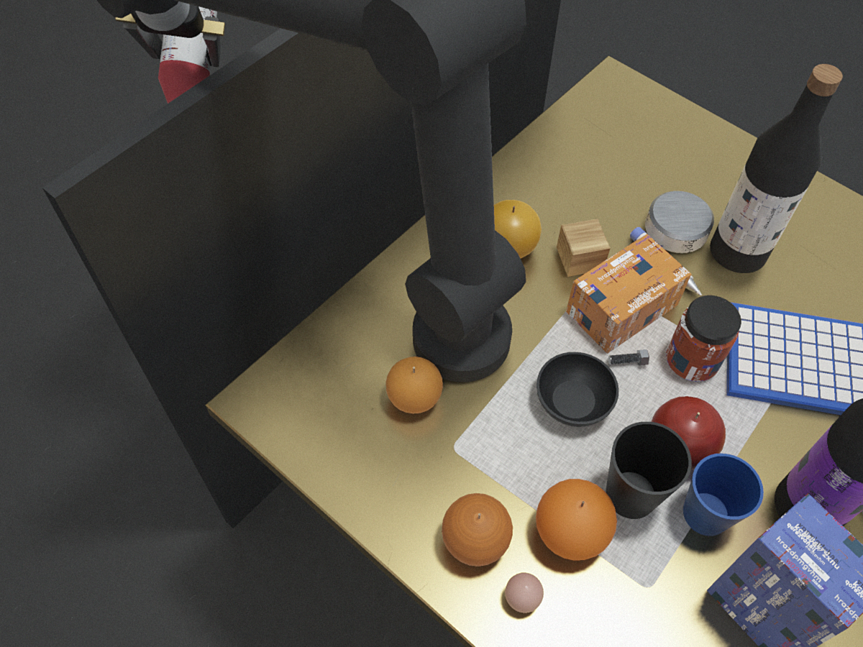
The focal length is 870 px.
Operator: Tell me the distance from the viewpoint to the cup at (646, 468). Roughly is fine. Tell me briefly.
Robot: Its depth is about 96 cm.
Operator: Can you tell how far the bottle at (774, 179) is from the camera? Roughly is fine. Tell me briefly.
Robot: Depth: 99 cm.
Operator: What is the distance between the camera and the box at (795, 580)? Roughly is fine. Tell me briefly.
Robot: Roughly 76 cm from the viewpoint.
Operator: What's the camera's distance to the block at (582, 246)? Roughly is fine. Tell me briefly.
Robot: Its depth is about 110 cm.
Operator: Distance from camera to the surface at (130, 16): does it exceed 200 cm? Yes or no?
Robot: No.
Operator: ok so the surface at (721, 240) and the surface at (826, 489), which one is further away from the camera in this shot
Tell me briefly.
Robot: The surface at (721, 240) is further.
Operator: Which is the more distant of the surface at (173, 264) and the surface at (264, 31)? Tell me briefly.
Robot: The more distant is the surface at (264, 31).
